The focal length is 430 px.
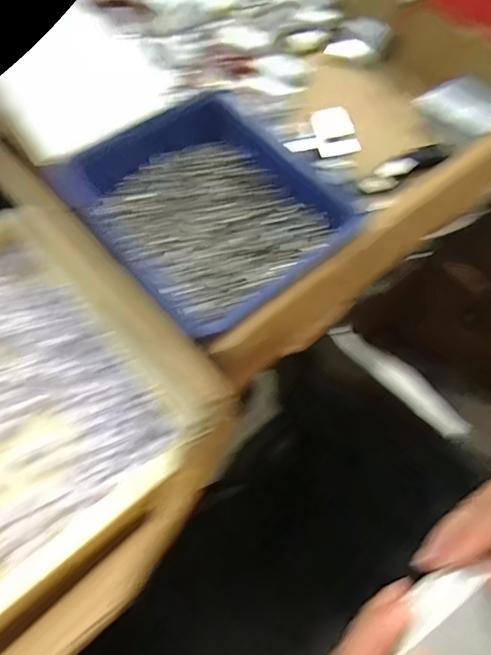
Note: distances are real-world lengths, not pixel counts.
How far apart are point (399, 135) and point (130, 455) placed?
0.33 metres

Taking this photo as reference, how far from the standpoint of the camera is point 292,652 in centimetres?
34.6

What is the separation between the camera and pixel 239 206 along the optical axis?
10.69 inches

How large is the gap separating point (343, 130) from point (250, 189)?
0.11 meters

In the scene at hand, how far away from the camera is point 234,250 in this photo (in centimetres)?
25.7

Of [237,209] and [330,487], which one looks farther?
[330,487]

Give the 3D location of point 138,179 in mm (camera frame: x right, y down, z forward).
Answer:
(-66, -92, 267)

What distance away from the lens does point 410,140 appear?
1.179 ft

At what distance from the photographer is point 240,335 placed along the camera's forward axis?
210 millimetres

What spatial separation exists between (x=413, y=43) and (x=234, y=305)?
1.149 feet

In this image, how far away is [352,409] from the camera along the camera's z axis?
522 millimetres

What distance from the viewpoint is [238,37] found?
371mm

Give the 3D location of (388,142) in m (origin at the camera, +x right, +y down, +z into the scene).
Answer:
(0.125, -0.161, 0.375)

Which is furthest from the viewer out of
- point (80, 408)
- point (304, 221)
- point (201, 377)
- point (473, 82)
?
point (473, 82)

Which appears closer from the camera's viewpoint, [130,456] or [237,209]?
[130,456]

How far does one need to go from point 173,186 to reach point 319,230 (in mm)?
97

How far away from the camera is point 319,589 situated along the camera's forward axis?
1.227 feet

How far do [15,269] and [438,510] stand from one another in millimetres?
399

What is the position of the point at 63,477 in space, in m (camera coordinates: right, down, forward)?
(-0.088, 0.073, 0.208)

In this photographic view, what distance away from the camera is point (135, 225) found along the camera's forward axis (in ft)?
0.84

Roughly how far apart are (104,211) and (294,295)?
0.12m

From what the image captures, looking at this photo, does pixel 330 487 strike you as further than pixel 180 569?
Yes

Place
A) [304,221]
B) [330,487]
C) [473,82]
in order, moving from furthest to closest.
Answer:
1. [330,487]
2. [473,82]
3. [304,221]
